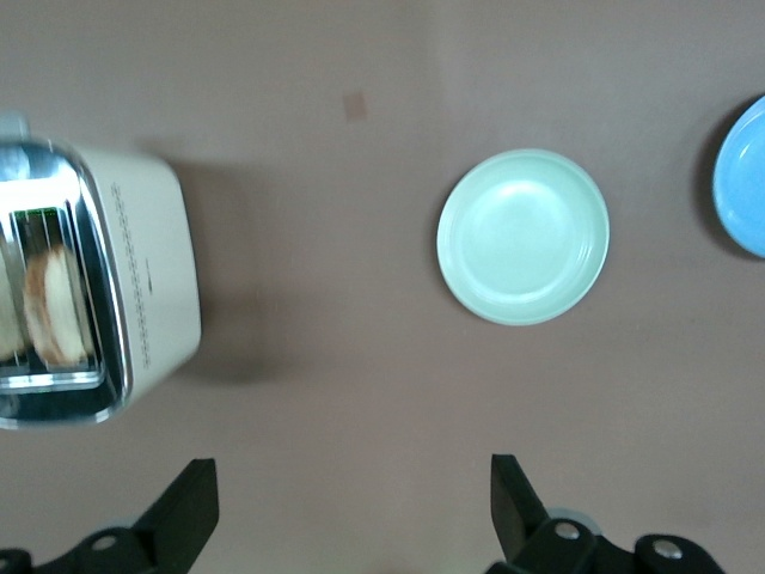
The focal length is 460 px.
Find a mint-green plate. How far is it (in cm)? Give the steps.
Pixel: (521, 242)
Edge pixels: (522, 150), (522, 324)
Span in the image = 324 − 150 = 174 px
Real span ≈ 20.3 cm
Depth = focal length × real span ÷ span in the image = 460 × 20.3 ÷ 174 = 53.7 cm
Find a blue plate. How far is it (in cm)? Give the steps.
Pixel: (739, 168)
Edge pixels: (738, 118), (738, 244)
Span in the image = 244 − 118 = 126 px
Real span ≈ 14.1 cm
Depth = focal length × real span ÷ span in the image = 460 × 14.1 ÷ 126 = 51.5 cm
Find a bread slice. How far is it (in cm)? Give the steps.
Pixel: (54, 299)
Edge pixels: (44, 253), (66, 364)
Span in the image = √((66 − 44)² + (364 − 253)²) = 113 px
Real span ≈ 9.7 cm
Depth = focal length × real span ÷ span in the image = 460 × 9.7 ÷ 113 = 39.5 cm
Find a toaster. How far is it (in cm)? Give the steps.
Pixel: (99, 295)
Edge pixels: (100, 150), (100, 421)
Span in the image = 421 − 150 = 271 px
Real span ≈ 24.4 cm
Depth = focal length × real span ÷ span in the image = 460 × 24.4 ÷ 271 = 41.4 cm
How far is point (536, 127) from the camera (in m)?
0.532
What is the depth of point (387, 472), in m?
0.620
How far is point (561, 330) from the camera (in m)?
0.578
